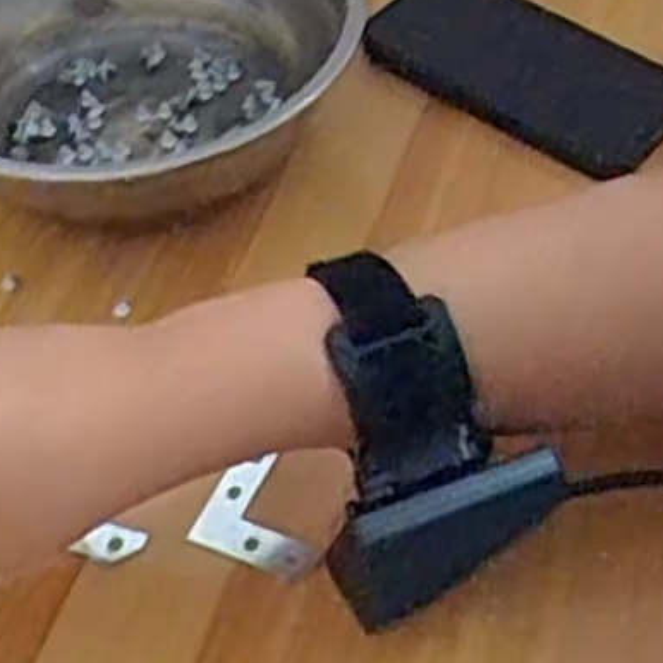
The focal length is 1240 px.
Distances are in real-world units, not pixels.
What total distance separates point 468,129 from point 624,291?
19.0 centimetres

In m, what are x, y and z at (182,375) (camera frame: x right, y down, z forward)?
(-0.040, 0.011, 0.347)

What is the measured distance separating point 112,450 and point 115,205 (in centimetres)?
18.7

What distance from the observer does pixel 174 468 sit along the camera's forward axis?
13.72 inches

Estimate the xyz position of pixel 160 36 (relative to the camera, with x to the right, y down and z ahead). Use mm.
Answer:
(-80, -138, 582)

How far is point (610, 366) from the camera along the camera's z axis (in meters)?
0.384

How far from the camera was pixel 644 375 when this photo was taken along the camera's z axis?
0.384 m

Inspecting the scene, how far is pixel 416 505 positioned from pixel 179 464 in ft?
0.230

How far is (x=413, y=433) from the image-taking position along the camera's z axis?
363 millimetres

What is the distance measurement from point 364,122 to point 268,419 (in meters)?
0.246

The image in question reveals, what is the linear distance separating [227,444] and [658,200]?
0.475 feet

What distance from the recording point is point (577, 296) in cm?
37.6

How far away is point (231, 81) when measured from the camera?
0.570m

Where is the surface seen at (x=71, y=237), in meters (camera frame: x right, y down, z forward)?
(-0.103, -0.038, 0.510)

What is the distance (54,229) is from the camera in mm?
508

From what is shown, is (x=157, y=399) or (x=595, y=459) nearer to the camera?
(x=157, y=399)

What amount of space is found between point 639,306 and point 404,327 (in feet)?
0.257

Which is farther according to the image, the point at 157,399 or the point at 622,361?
the point at 622,361

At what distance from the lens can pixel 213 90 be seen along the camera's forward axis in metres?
0.569

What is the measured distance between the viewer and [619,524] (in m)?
0.387

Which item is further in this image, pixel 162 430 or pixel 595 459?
pixel 595 459
